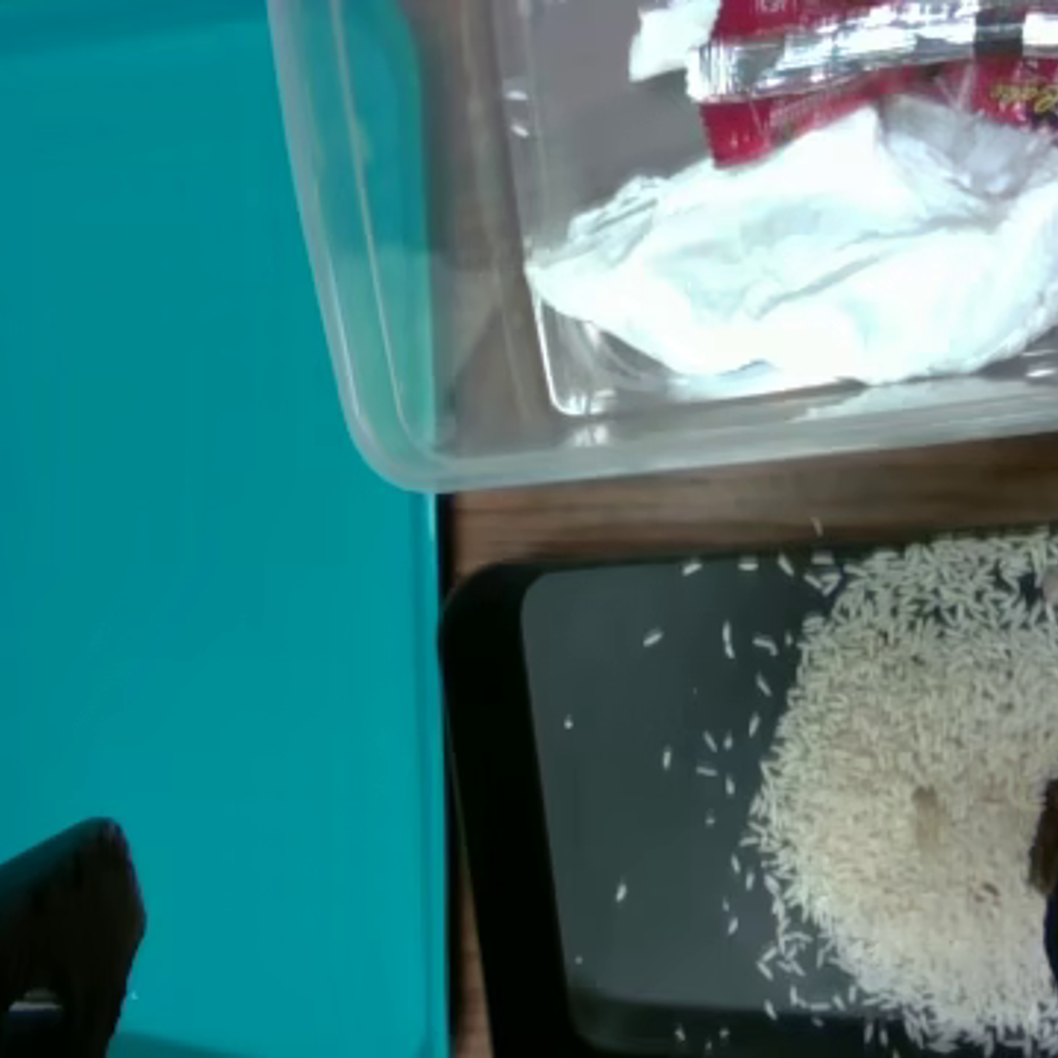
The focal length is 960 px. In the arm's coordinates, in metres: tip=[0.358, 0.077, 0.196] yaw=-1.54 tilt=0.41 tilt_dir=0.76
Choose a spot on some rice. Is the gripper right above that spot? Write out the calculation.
Rice: pixel (971, 686)
Going straight down, the gripper lands at: (778, 560)
Gap right in the image ≈ 0.056 m
Gap up in the image ≈ -0.034 m
Image right, in the arm's axes = (cos(yaw), sin(yaw)) = (cos(-1.54), sin(-1.54)) = (0.031, -1.000)
Image up, in the arm's axes = (-sin(yaw), cos(yaw)) = (1.000, 0.031)
Move = gap right × image right + gap up × image up = 0.056 × (0.031, -1.000) + (-0.034) × (1.000, 0.031) = (-0.032, -0.057) m
Goal = tip + move = (0.358, 0.077) + (-0.032, -0.057) = (0.326, 0.020) m
Length of the move = √((-0.032)² + (-0.057)²) = 0.065 m
Lined up (within 0.02 m)? 0.065 ≥ 0.02, so no
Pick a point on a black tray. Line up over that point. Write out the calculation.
Black tray: pixel (592, 994)
Going straight down, the gripper lands at: (778, 560)
Gap right in the image ≈ -0.058 m
Gap up in the image ≈ -0.153 m
Image right, in the arm's axes = (cos(yaw), sin(yaw)) = (cos(-1.54), sin(-1.54)) = (0.031, -1.000)
Image up, in the arm's axes = (-sin(yaw), cos(yaw)) = (1.000, 0.031)
Move = gap right × image right + gap up × image up = -0.058 × (0.031, -1.000) + (-0.153) × (1.000, 0.031) = (-0.155, 0.053) m
Goal = tip + move = (0.358, 0.077) + (-0.155, 0.053) = (0.203, 0.130) m
Length of the move = √((-0.155)² + 0.053²) = 0.164 m
Lined up already (within 0.02 m)? 0.164 ≥ 0.02, so no
